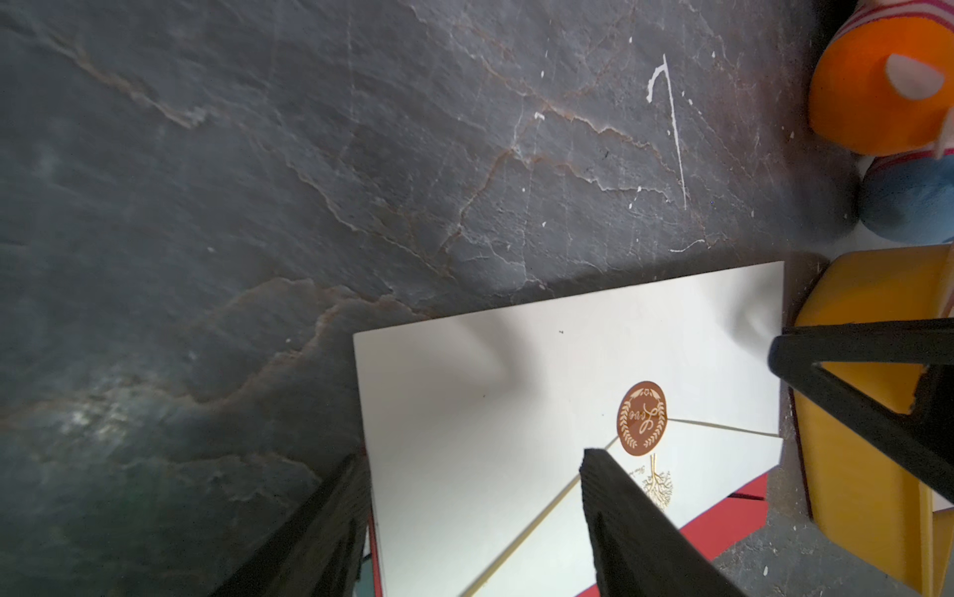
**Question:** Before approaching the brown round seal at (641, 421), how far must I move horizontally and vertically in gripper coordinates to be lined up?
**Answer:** right: 7.8 centimetres / down: 3.6 centimetres

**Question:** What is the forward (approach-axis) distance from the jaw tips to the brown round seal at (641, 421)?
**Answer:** 5.1 centimetres

